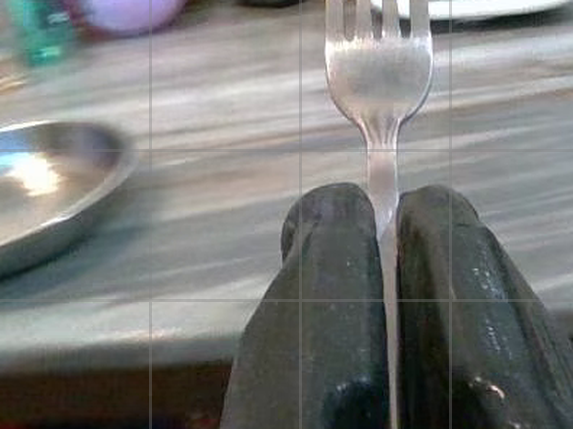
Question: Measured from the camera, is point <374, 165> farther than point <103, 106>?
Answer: No.

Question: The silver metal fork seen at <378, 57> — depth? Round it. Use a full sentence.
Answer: From where the picture was taken, the silver metal fork seen at <378, 57> is about 12 centimeters away.

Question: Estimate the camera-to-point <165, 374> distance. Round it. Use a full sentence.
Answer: The camera is separated from point <165, 374> by 26 centimeters.

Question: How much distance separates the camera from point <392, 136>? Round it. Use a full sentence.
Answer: Relative to the camera, point <392, 136> sits at a depth of 12 centimeters.

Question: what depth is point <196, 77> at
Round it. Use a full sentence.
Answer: From the lens, point <196, 77> is about 53 centimeters away.

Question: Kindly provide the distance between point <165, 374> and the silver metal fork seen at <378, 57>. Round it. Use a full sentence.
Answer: The silver metal fork seen at <378, 57> lies at a distance from point <165, 374> of about 18 centimeters.

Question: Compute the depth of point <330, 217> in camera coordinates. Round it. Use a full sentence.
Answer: From the viewpoint of this photo, point <330, 217> is 9 centimeters away.

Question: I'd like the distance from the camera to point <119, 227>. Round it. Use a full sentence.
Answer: Point <119, 227> sits 32 centimeters from the camera.

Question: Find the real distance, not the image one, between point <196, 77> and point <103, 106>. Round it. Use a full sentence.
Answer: Measured in 3D, the distance from point <196, 77> to point <103, 106> is 9 centimeters.

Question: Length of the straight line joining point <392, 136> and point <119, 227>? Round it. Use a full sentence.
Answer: The Euclidean distance from point <392, 136> to point <119, 227> measures 23 centimeters.

